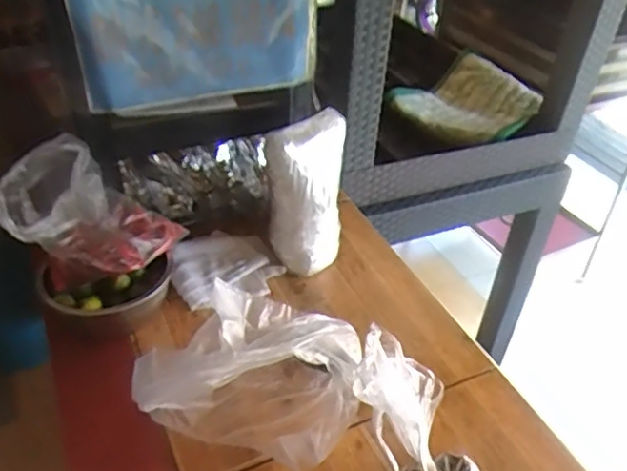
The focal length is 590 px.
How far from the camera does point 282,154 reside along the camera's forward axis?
0.715 m

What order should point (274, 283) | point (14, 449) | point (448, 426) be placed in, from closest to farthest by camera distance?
1. point (448, 426)
2. point (274, 283)
3. point (14, 449)

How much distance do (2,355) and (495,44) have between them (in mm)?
1525

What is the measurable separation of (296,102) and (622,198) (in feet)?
4.881

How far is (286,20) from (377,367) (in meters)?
0.418

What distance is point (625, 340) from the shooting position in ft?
6.398

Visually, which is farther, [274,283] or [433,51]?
[433,51]

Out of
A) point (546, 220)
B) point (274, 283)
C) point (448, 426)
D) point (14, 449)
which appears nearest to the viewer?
point (448, 426)

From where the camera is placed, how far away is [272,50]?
0.714 meters

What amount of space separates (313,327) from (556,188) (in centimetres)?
84.9

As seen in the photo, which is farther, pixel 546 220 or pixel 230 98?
pixel 546 220

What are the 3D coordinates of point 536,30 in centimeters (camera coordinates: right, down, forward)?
(56.3, -51.4, 148.1)

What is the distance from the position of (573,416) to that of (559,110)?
4.244 ft

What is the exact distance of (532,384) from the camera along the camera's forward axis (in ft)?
6.803

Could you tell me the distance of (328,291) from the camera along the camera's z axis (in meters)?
0.829

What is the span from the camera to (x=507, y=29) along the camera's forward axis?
1.527 m

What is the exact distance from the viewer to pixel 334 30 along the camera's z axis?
108.6cm

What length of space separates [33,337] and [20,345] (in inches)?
1.82

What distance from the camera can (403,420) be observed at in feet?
1.860

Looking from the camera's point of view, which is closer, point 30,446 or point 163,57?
point 163,57

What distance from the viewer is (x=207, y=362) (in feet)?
1.801

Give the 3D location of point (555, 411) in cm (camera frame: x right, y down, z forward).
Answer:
(87.7, 63.8, 207.2)

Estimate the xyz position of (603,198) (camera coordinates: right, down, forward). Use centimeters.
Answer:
(94.3, -11.9, 187.8)
